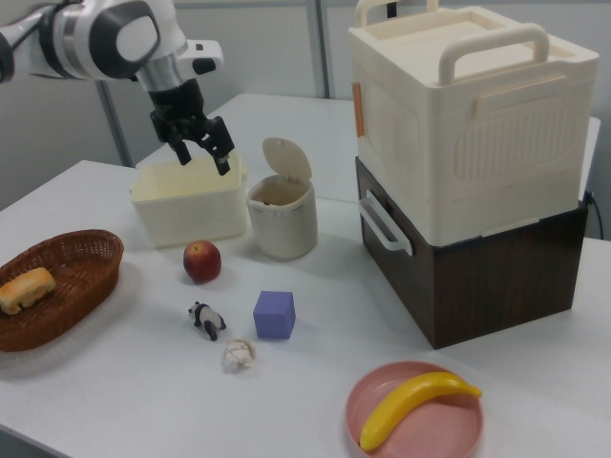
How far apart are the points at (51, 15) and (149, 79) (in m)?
0.15
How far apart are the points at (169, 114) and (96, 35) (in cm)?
18.8
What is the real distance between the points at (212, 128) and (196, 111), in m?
0.04
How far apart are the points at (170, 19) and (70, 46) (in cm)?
14.6
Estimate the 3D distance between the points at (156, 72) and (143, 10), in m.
0.10
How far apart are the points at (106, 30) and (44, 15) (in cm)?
10.4
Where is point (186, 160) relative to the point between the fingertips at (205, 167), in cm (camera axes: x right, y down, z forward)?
-3.7, -1.4, 2.1
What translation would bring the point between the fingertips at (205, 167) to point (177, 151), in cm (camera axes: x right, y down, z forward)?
-4.8, -2.7, -0.2
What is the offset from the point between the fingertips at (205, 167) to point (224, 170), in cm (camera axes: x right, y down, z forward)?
3.8, 0.9, -4.1
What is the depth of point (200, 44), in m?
0.86
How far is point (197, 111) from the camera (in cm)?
88.4
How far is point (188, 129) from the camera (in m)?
0.91
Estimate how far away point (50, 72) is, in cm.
77.0
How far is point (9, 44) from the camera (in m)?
0.72
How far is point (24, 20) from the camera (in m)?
0.74
